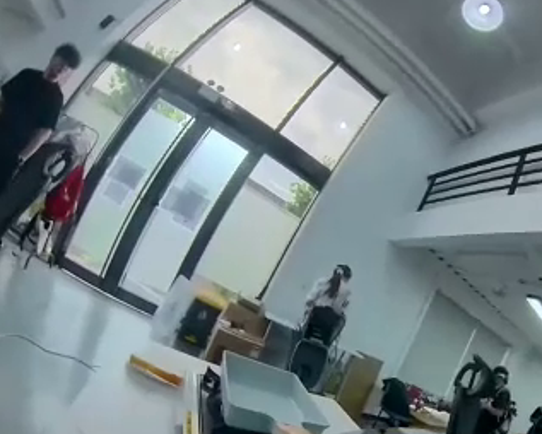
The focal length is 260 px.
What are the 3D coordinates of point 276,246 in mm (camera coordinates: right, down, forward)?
(56, 369, 3331)

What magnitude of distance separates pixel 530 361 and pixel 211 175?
21.515 feet

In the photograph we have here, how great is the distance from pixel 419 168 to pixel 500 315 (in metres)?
3.20

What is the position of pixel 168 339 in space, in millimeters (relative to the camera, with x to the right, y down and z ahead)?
(-1172, 1217, 2675)

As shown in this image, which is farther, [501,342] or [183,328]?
[501,342]

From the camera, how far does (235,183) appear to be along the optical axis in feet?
11.08

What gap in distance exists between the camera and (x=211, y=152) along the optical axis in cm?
340.1

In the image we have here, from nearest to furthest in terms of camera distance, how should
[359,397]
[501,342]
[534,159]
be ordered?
[534,159] < [359,397] < [501,342]

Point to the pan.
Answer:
[257, 400]

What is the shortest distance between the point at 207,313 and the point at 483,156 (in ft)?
12.71

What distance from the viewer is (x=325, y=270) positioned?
314.7 centimetres

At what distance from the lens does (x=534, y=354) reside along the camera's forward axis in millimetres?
2792

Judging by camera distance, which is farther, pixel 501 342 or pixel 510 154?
pixel 501 342

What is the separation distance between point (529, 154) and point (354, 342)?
319.4 cm

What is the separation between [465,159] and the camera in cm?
300.7

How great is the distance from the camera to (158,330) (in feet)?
8.82

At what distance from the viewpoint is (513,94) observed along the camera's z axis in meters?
2.59

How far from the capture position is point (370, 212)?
332.2 cm
